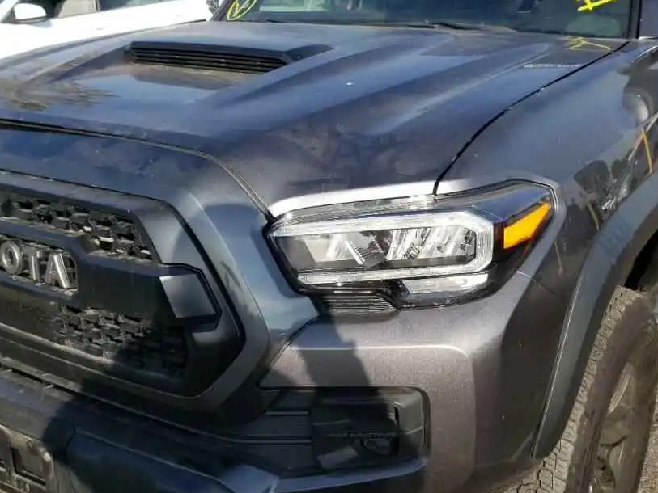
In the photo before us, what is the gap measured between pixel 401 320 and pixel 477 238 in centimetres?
22

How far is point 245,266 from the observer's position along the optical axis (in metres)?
1.73

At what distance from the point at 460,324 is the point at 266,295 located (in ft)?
1.26

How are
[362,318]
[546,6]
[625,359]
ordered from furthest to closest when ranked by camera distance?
1. [546,6]
2. [625,359]
3. [362,318]

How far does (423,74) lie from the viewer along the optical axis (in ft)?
7.43

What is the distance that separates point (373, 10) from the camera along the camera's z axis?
3.18 m

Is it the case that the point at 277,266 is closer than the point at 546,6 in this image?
Yes

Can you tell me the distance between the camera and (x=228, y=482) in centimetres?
180

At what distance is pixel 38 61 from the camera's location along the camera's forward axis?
2619mm

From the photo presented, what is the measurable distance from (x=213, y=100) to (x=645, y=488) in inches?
74.6

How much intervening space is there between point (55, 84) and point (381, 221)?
3.48 ft

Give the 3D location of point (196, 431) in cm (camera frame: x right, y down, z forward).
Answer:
(-29, 40, 190)

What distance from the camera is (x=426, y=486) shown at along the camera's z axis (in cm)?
181

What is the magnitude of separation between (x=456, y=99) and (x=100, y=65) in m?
1.05

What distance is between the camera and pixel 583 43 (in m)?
2.65

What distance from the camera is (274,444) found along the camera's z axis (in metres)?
1.81

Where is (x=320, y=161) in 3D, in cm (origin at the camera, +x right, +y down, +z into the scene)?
(-2, -18, 183)

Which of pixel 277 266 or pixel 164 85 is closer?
pixel 277 266

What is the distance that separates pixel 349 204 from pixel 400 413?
43 centimetres

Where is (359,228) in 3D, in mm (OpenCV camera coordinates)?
(62, -37, 1759)

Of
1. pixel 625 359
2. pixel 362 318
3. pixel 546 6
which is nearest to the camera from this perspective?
pixel 362 318

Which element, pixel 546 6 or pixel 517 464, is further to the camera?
pixel 546 6

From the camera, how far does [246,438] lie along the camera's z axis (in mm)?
1837
